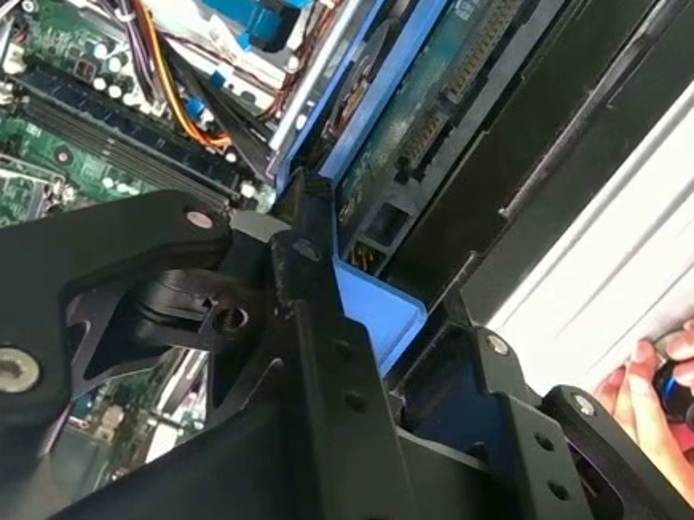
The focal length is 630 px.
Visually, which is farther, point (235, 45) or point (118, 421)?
point (118, 421)

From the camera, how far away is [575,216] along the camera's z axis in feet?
0.736

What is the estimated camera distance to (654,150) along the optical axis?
0.399 m

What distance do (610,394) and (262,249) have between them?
0.418m

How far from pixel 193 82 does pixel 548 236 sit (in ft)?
0.602

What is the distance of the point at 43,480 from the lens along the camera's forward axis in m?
0.068

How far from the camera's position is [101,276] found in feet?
0.288

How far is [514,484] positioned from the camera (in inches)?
3.39

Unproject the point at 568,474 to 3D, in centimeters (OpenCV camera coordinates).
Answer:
(3.2, 3.1, 9.1)

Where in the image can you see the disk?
(444,85)

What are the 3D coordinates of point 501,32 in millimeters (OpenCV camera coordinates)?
(29, -42, 119)

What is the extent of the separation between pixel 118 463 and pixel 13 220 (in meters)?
0.174

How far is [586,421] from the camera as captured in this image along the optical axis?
117mm

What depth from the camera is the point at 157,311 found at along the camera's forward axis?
10.5cm

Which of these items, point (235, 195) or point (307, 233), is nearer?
point (307, 233)

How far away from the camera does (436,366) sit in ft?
0.433

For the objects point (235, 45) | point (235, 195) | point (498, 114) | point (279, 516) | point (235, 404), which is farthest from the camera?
point (235, 195)

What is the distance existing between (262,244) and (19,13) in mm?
295
